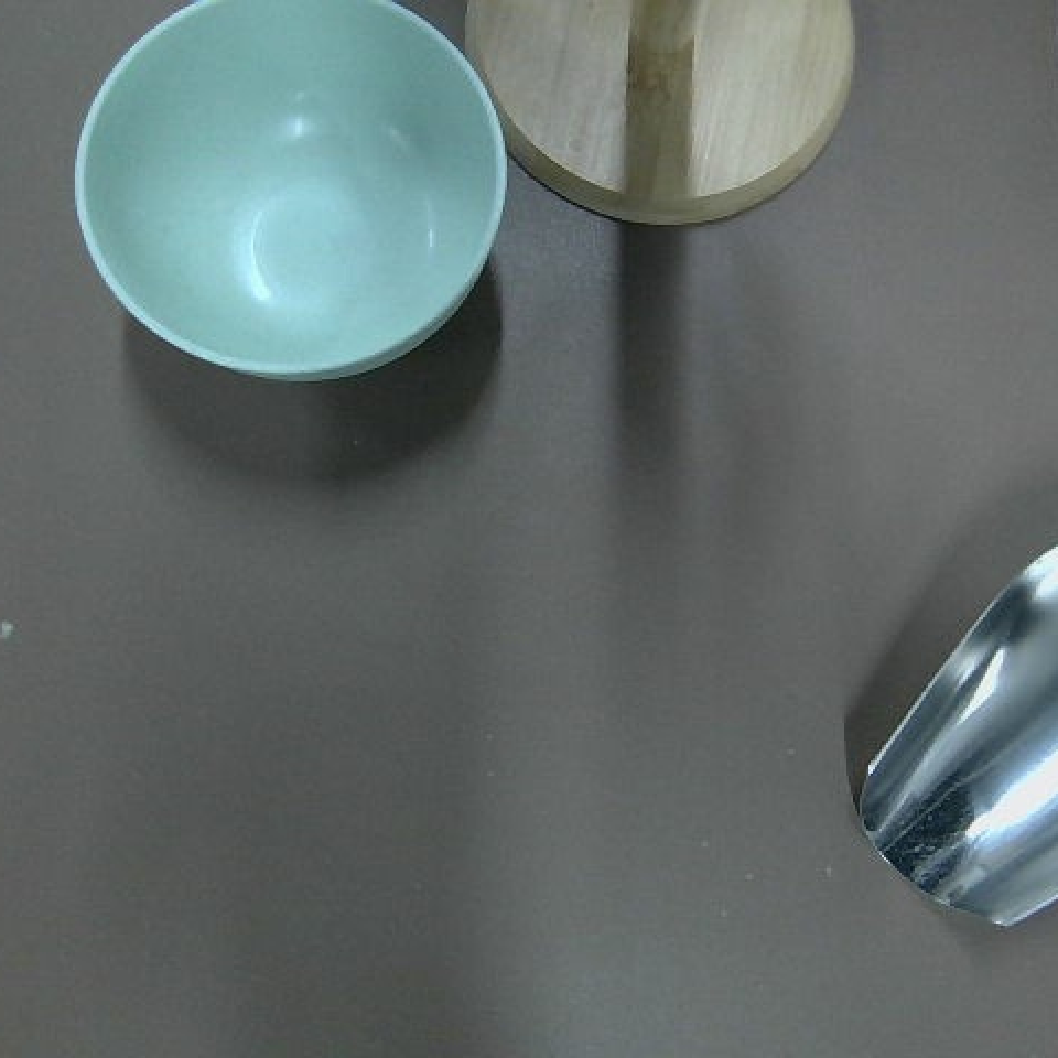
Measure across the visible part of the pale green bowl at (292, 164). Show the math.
Real size ≈ 13.2 cm
Opposite edges: (78, 189), (503, 189)
Apparent size = 503 - 78 = 425 px
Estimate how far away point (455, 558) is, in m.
0.363
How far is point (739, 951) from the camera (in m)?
0.347
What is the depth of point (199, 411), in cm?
36.6
